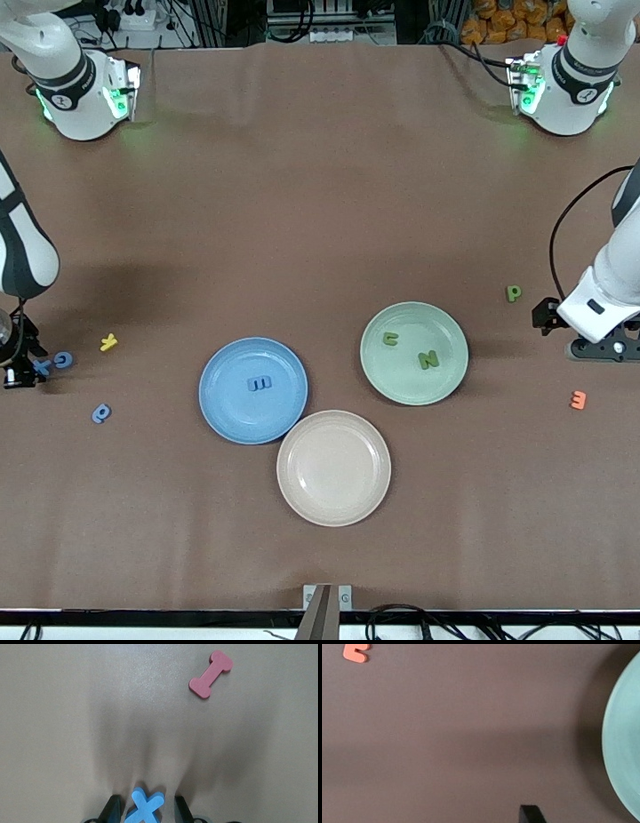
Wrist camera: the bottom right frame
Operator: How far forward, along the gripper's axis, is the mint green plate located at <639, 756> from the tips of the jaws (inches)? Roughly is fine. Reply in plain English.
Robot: To be level with the mint green plate located at <639, 756>, the gripper must still advance 6 in.
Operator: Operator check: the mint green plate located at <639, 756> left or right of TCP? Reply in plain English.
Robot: Relative to the gripper, the mint green plate located at <639, 756> is on the right.
